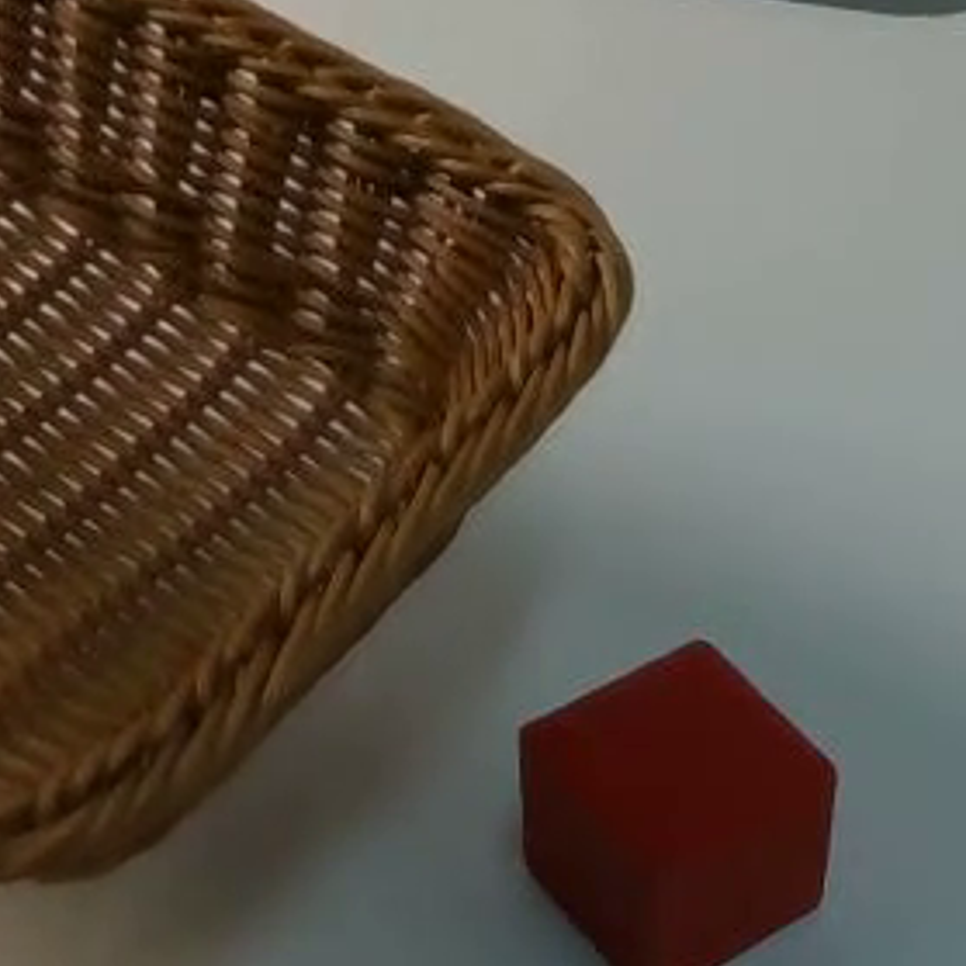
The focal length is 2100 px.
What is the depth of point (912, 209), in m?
0.672
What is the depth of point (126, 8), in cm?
52.7
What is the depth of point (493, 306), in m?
0.504
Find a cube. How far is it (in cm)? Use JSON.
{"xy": [676, 818], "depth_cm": 43.9}
